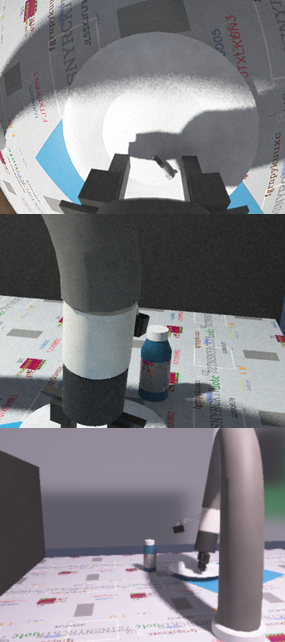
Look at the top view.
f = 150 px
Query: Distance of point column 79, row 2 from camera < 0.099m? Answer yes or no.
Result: No.
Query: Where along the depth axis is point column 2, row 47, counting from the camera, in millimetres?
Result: Approximately 172mm.
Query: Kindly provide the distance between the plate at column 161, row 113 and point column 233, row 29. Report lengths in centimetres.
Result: Approximately 9.8cm.
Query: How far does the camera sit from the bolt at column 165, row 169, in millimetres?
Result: Approximately 127mm.
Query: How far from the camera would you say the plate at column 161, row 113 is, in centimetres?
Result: Approximately 12.5cm.
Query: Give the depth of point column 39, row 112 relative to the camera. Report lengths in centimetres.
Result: Approximately 16.5cm.
